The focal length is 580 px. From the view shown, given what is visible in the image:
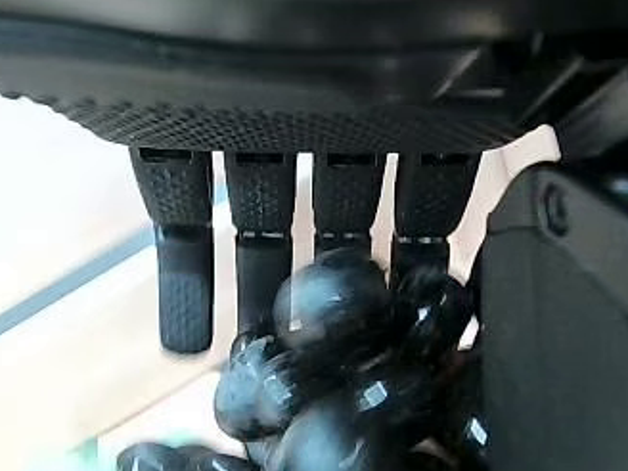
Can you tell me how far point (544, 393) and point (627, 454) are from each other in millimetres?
13

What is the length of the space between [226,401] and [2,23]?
7.7cm

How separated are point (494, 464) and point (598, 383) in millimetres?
31

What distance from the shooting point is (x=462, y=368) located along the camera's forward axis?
0.333 ft

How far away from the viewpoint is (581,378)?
0.226ft

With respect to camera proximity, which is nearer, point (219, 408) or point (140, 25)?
point (140, 25)

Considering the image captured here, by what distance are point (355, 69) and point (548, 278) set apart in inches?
1.33

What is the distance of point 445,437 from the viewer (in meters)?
0.097

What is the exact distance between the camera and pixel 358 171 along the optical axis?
4.82 inches

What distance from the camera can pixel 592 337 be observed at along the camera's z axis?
0.066 meters

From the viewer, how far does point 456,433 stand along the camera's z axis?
95 mm

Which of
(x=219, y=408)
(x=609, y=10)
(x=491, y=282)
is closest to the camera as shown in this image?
(x=609, y=10)

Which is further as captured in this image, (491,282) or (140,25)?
(491,282)

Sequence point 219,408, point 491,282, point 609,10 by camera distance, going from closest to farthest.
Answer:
point 609,10, point 491,282, point 219,408

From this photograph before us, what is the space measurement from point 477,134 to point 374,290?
0.041 m

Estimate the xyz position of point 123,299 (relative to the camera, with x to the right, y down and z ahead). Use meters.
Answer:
(-0.076, 0.025, 0.228)

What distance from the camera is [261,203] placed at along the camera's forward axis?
0.133m

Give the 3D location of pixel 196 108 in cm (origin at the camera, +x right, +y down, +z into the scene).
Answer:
(-1.4, -1.5, 7.2)

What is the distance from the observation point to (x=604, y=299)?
0.064 metres

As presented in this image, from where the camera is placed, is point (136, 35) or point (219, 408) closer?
point (136, 35)

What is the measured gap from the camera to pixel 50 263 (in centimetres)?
23.0

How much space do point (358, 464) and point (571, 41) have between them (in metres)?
0.063

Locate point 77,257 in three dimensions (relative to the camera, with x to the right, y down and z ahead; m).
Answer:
(-0.096, 0.009, 0.235)
